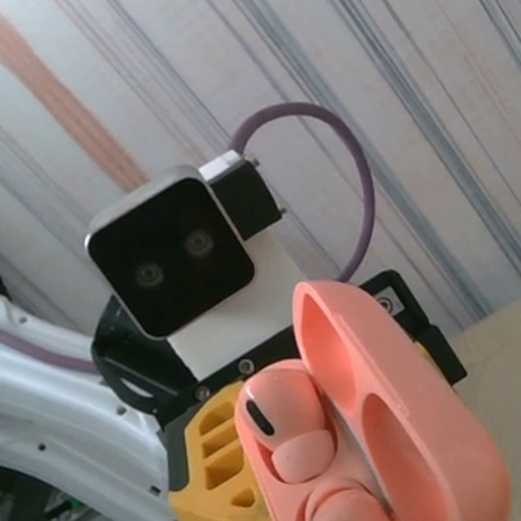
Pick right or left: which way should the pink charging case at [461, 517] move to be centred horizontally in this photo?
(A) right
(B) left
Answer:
(B)
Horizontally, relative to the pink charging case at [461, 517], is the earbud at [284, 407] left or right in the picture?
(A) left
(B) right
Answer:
(A)
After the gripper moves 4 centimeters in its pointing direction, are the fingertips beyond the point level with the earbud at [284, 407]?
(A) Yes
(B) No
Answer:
(A)
